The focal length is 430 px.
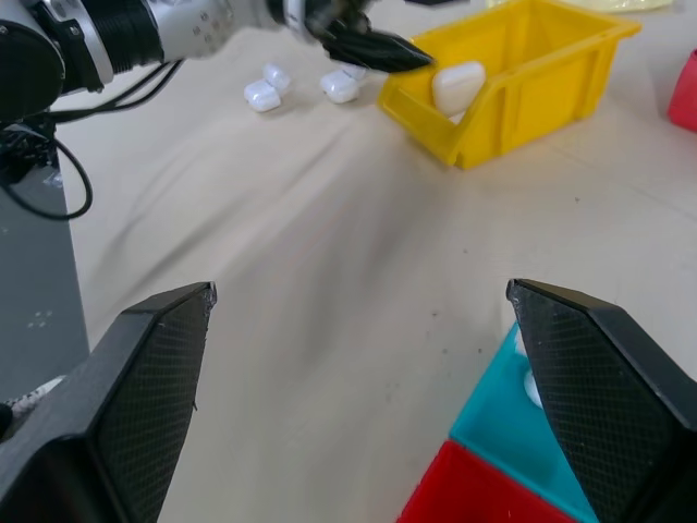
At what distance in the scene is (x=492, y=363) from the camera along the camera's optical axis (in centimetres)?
21.5

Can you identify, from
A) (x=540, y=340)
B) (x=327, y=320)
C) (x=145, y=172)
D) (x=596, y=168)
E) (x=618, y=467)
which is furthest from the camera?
(x=145, y=172)

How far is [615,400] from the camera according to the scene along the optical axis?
0.07 meters

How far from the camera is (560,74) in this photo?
0.33 metres

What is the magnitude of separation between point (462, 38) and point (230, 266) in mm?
296

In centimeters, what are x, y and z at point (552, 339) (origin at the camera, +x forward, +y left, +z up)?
(8.4, -4.1, -1.5)

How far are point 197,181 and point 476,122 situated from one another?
261 mm

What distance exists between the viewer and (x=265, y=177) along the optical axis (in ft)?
1.32

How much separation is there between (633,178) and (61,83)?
40.5cm

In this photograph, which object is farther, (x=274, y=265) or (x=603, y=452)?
(x=274, y=265)

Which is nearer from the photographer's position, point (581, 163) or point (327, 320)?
point (327, 320)

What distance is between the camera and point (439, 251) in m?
0.31

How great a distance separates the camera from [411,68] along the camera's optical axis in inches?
11.87

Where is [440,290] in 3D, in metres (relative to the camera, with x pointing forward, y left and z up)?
(0.284, -0.064, -0.020)

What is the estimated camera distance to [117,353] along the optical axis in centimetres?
6.4

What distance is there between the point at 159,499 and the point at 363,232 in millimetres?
273

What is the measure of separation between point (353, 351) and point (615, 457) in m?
0.20

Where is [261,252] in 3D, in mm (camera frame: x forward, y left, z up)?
(335, 64, 7)

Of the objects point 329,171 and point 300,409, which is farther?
point 329,171

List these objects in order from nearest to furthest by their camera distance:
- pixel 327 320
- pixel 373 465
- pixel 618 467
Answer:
pixel 618 467 < pixel 373 465 < pixel 327 320

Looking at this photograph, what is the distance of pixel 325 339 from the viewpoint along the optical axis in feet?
0.89

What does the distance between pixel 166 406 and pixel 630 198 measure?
0.35 metres

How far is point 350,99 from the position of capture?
1.538 feet
